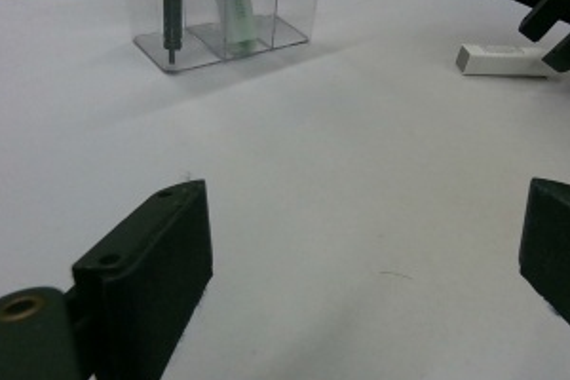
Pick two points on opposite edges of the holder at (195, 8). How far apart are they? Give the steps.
Physical span: about 13.1 cm
Edge pixels: (128, 8), (314, 8)
Span in pixels = 314 - 128 = 186 px
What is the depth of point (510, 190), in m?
0.246
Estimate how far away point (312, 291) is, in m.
0.173
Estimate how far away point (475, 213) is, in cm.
22.6
